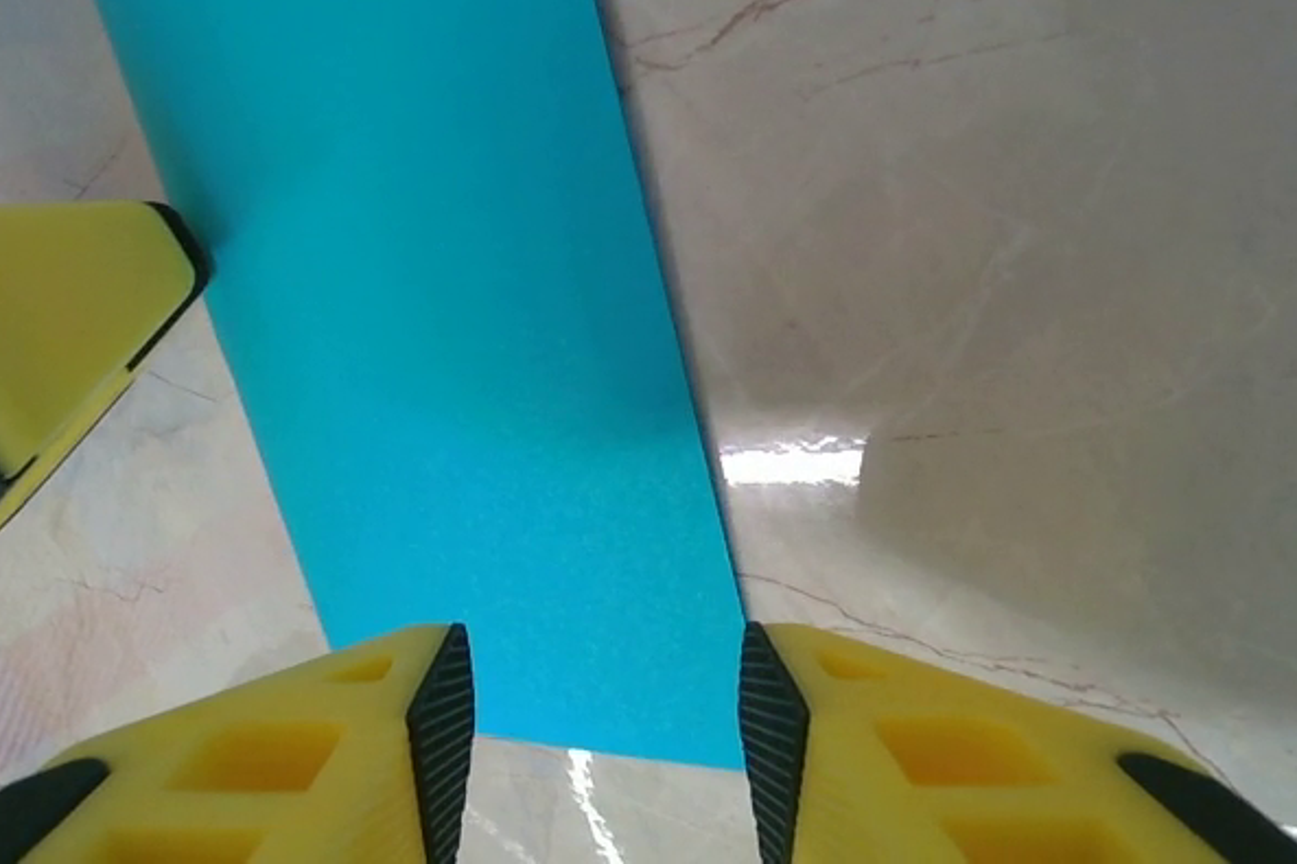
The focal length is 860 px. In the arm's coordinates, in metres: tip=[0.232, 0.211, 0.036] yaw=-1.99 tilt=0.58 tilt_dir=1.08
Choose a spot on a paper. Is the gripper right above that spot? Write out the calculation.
Paper: at (427, 252)
Where the gripper would land: (717, 536)
Offset right in the image: about -0.046 m
Offset up in the image: about 0.032 m
Image right, in the arm's axes = (cos(yaw), sin(yaw)) = (cos(-1.99), sin(-1.99)) = (-0.407, -0.913)
Image up, in the arm's axes = (-sin(yaw), cos(yaw)) = (0.913, -0.407)
Move = offset right * image right + offset up * image up = -0.046 * (-0.407, -0.913) + 0.032 * (0.913, -0.407) = (0.048, 0.029) m
Goal = tip + move = (0.232, 0.211) + (0.048, 0.029) = (0.280, 0.240) m
Length of the move = sqrt(0.048^2 + 0.029^2) = 0.056 m
Lined up (within 0.02 m)? 0.056 >= 0.02, so no
